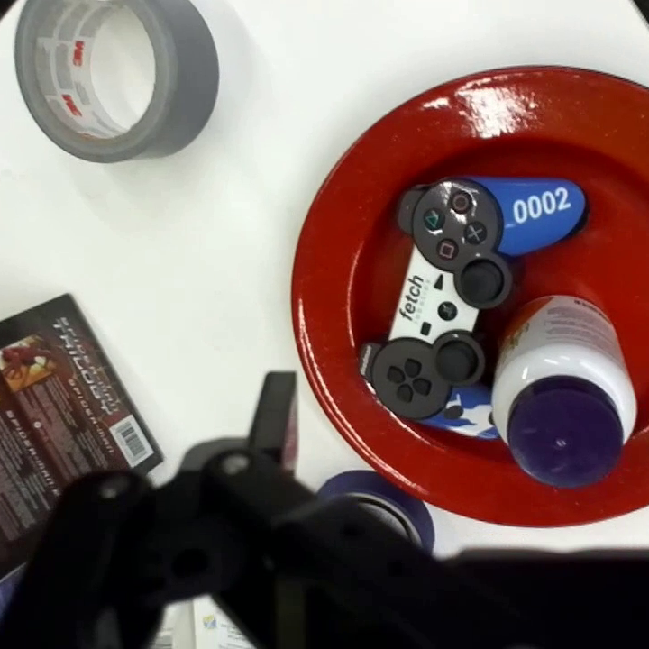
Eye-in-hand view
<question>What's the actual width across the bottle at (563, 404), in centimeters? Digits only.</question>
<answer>6.2</answer>
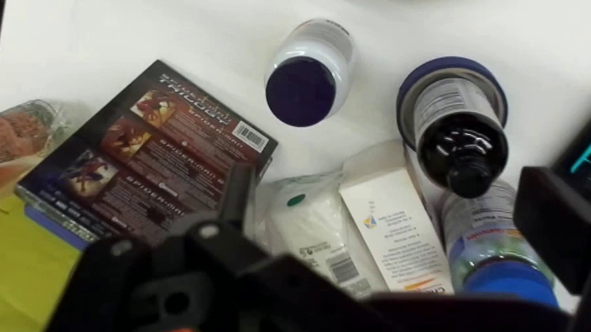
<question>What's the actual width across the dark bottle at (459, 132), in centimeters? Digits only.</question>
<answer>6.2</answer>
